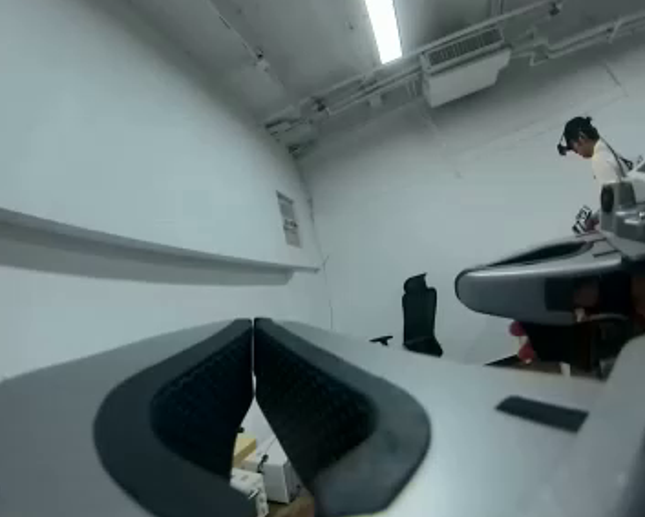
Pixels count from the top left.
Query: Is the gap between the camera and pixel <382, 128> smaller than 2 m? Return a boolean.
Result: false
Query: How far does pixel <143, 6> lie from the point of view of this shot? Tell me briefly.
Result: Estimated at 1.08 m.
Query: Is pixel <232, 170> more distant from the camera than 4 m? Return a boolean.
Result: false
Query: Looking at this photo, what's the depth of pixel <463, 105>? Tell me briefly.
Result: I'd estimate 3.02 m.
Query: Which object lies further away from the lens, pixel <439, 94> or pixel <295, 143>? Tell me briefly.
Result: Pixel <295, 143>, I'd say.
